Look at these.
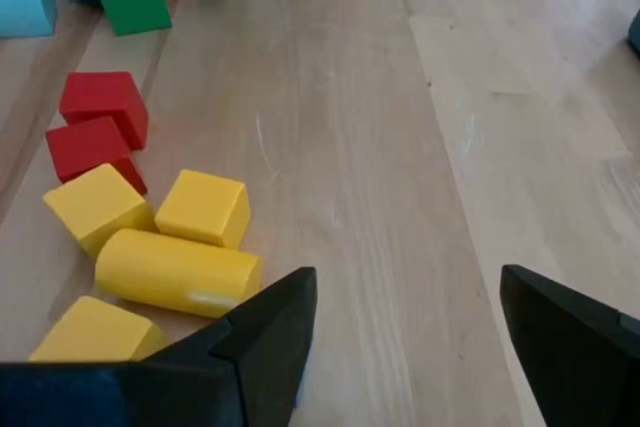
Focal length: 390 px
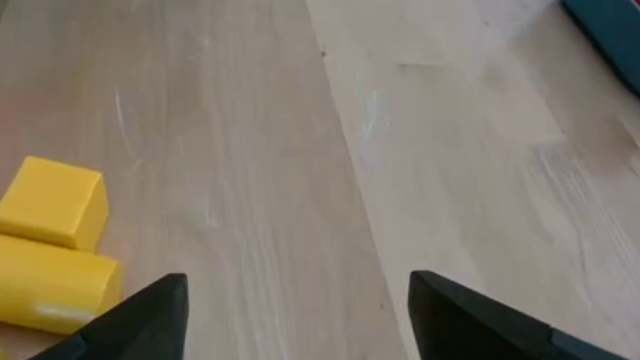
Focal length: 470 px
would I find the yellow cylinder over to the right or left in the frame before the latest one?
Left
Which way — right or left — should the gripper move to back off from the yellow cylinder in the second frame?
Right
